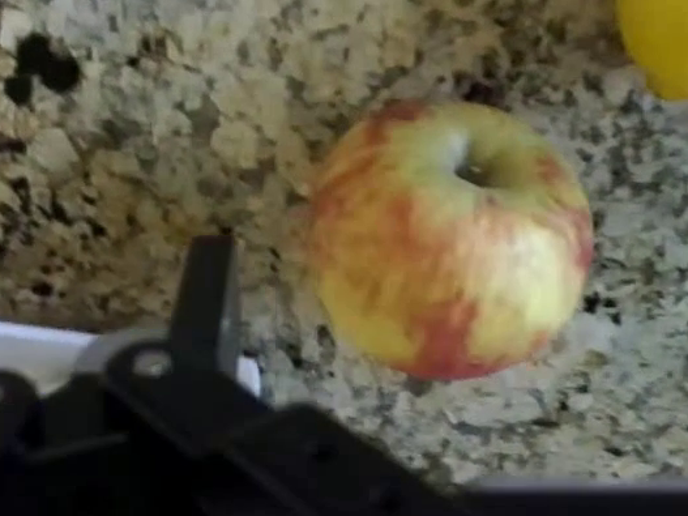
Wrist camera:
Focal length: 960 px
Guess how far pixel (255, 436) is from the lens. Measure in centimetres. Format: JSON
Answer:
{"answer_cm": 9.5}
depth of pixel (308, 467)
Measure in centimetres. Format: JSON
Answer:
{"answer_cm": 9.1}
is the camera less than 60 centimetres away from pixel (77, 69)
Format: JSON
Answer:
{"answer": true}
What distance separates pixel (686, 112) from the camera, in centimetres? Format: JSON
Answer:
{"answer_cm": 30.9}
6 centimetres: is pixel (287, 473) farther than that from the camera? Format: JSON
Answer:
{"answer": true}
